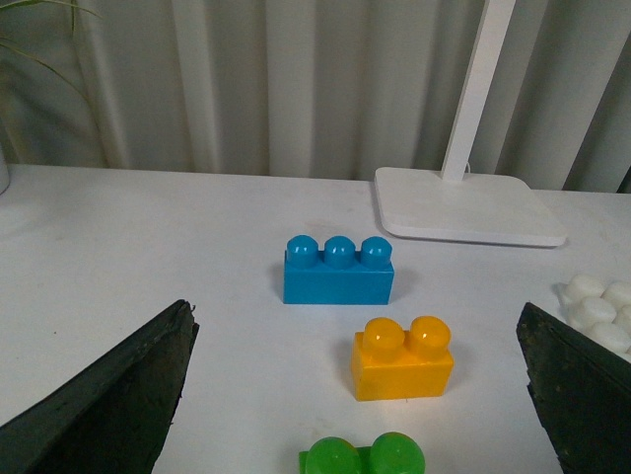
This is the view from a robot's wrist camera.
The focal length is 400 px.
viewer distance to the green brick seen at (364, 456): 203 mm
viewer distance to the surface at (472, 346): 324 mm
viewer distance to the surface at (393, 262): 418 mm
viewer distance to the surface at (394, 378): 265 mm
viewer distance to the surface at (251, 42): 565 mm
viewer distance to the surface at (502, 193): 532 mm
